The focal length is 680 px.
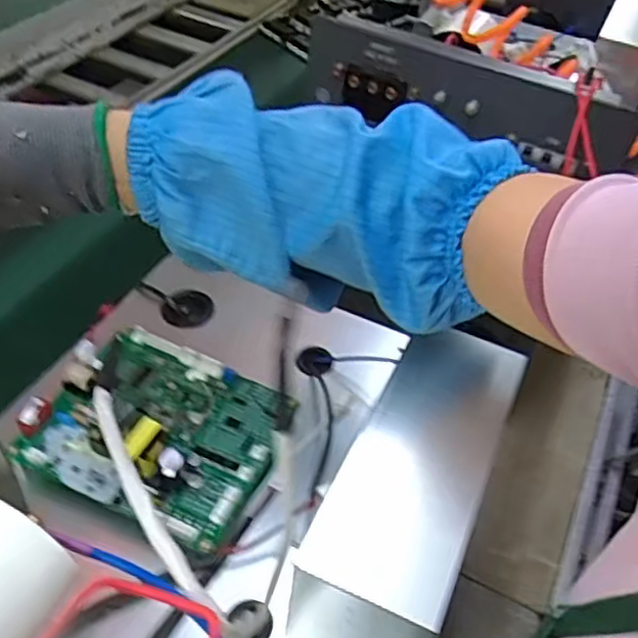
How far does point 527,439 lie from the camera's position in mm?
831

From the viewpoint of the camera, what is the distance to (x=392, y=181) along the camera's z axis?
35.8cm

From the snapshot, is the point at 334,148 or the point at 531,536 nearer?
the point at 334,148

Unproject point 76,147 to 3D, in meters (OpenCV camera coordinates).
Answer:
(-0.127, -0.089, 0.359)

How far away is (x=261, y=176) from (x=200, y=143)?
0.035 m

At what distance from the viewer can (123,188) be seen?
1.244 feet

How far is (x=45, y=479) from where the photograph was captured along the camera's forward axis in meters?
0.431

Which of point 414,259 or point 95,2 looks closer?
point 414,259

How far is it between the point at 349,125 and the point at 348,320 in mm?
220

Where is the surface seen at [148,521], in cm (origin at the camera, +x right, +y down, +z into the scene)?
(-8.5, 10.2, 33.9)

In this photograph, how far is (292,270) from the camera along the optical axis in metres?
0.393

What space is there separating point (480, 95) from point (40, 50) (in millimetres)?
417

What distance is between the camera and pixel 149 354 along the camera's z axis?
49.7 cm

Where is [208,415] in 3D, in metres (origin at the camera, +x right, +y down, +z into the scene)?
(-0.076, 0.067, 0.466)

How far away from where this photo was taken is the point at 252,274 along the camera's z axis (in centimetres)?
38.2

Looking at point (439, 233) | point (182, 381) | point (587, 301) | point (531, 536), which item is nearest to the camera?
point (587, 301)

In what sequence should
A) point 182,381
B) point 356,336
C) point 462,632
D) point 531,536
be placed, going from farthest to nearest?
point 531,536, point 462,632, point 356,336, point 182,381

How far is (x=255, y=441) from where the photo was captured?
1.479ft

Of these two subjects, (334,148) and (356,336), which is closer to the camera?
(334,148)

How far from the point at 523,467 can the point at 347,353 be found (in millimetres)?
397

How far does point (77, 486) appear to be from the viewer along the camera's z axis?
0.420m

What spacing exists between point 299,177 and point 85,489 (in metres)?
0.231

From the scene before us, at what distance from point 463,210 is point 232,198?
0.121 meters
